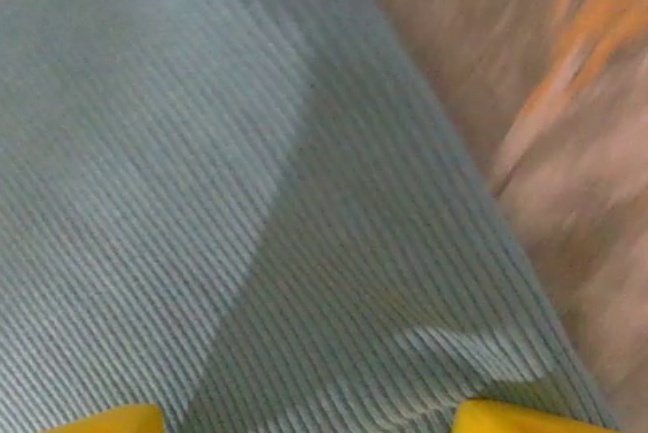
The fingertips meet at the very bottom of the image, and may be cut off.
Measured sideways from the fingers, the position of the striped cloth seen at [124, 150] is 2.7 cm left.
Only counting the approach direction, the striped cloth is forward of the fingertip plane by 1.3 cm.
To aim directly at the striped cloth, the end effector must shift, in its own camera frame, up.
